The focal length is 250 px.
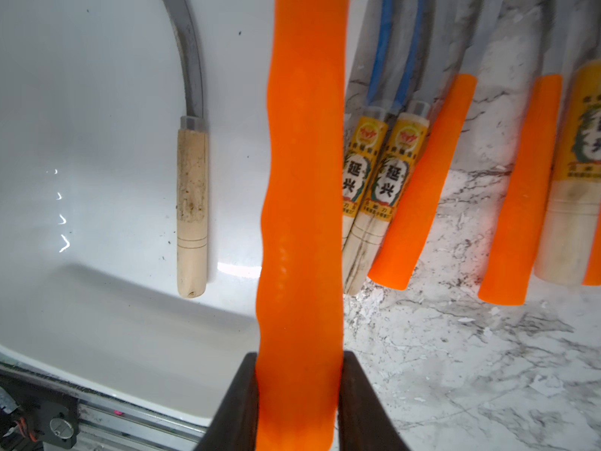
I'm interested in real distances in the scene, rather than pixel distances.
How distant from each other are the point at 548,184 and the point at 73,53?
0.357m

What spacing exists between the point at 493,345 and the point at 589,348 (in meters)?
0.070

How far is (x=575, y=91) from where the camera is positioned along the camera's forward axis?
0.160 m

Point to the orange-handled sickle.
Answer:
[300, 194]

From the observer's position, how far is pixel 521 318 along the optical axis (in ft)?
0.691

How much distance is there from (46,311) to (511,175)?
0.374 metres

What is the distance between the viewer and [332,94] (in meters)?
0.081

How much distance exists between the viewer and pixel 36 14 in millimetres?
184

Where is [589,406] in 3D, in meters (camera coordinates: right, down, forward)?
(0.246, 0.144, 0.224)

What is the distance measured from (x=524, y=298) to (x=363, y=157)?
0.505ft

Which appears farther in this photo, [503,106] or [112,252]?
[112,252]

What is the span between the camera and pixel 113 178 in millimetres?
211

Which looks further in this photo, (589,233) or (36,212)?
(36,212)

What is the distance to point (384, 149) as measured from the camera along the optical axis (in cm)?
17.9

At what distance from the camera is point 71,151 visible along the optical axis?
209 mm

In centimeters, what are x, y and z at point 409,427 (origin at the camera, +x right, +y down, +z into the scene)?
(10.6, 18.4, 25.1)

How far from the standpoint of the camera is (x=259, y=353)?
81mm
